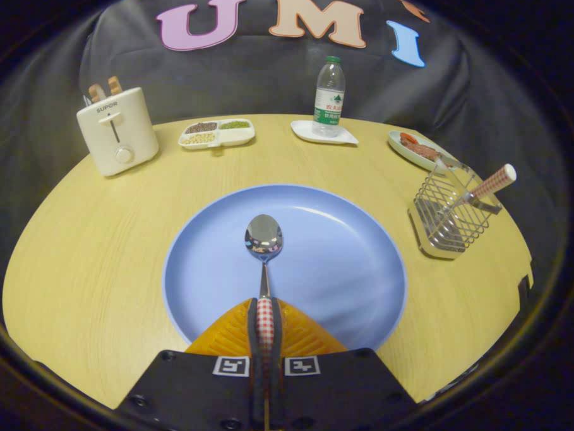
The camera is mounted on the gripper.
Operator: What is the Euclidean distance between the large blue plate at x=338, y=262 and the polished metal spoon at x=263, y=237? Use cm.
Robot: 7.4
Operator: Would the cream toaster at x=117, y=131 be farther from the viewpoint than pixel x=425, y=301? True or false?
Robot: true
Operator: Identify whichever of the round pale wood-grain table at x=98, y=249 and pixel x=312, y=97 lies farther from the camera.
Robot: pixel x=312, y=97
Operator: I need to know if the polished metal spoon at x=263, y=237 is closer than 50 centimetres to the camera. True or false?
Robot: true
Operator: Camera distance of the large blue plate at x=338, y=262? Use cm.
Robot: 18.1
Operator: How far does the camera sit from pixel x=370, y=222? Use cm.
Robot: 19.6
